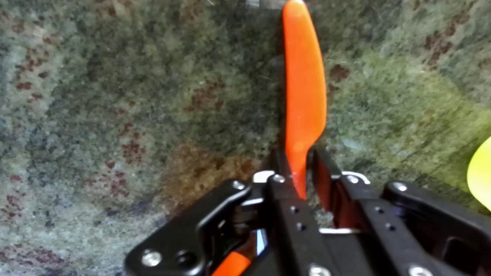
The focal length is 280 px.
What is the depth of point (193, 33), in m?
0.142
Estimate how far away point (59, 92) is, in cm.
14.5
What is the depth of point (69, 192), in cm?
16.5
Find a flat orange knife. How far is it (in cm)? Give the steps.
Pixel: (305, 92)
Endpoints: (286, 99), (326, 99)
Size in pixels = 326 - 286 = 40 px
Real size ≈ 2.2 cm
Depth = focal length · real size / size in pixels = 280 · 2.2 / 40 = 15.4 cm
